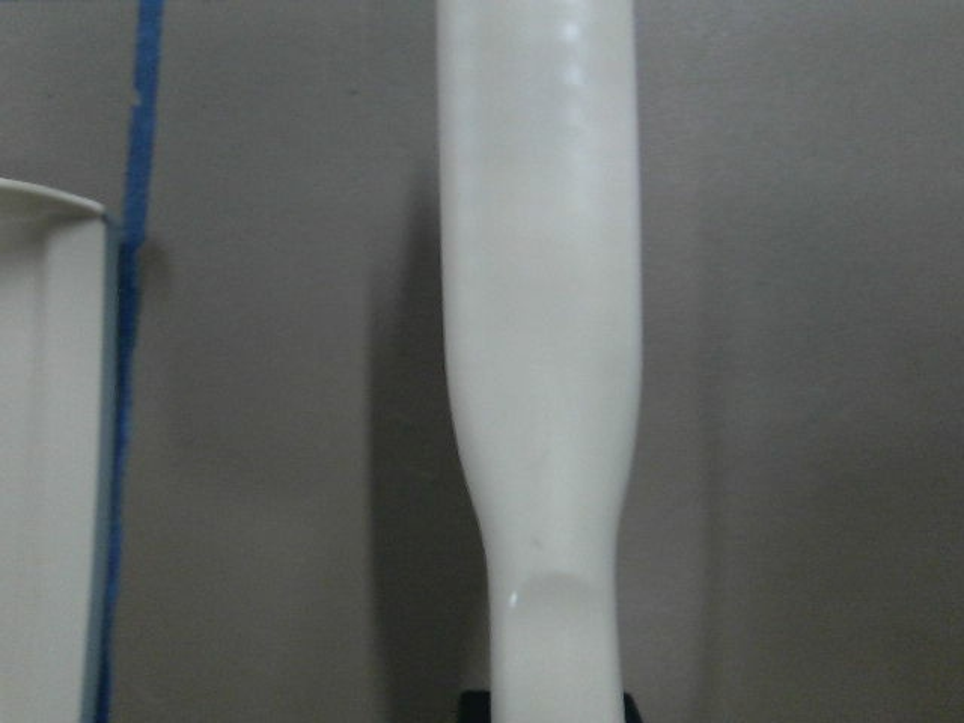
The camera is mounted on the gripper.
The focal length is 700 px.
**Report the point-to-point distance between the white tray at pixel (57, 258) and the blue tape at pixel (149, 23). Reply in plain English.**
distance from the white tray at pixel (57, 258) to the blue tape at pixel (149, 23) is roughly 9.8 centimetres

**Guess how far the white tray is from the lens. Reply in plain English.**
The distance from the camera to the white tray is 26.6 centimetres.

